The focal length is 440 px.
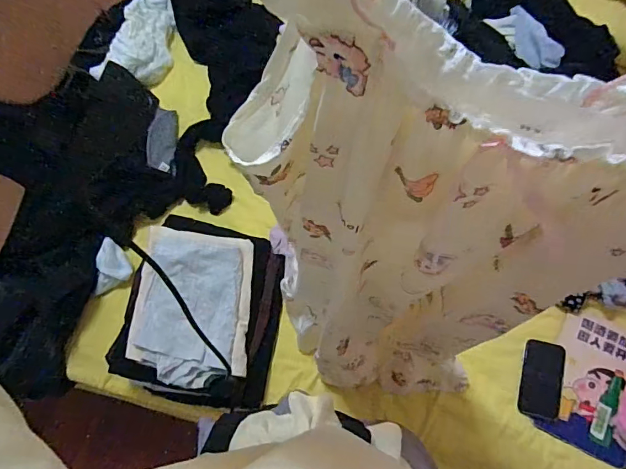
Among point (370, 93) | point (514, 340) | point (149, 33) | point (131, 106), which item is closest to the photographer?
point (370, 93)

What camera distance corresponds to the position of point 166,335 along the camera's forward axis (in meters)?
0.824

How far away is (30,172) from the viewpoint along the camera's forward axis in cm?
82.9

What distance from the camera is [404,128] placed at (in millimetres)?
265

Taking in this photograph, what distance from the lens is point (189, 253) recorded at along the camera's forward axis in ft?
2.913

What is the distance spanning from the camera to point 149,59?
3.922ft

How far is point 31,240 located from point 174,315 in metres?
0.326

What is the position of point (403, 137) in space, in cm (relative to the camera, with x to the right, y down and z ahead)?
(5.6, -6.0, 27.4)

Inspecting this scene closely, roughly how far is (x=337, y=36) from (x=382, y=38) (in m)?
0.022

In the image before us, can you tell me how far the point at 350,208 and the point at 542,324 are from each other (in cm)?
79.2

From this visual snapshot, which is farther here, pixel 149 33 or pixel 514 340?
pixel 149 33

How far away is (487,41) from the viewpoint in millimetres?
1008

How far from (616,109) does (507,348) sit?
0.771m

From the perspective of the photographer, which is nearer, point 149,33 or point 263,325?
point 263,325

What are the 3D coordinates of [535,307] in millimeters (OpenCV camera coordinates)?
(192, 63, 384)

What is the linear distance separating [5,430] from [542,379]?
948 mm

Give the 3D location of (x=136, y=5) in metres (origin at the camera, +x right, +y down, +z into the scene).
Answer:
(-0.482, -0.624, 1.208)

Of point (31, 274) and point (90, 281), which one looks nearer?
point (31, 274)

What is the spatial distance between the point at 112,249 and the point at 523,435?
935 mm

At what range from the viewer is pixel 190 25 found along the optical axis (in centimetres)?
124.5

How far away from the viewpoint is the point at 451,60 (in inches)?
10.08

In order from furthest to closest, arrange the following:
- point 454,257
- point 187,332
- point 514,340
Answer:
1. point 514,340
2. point 187,332
3. point 454,257

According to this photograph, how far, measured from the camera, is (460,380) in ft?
2.910
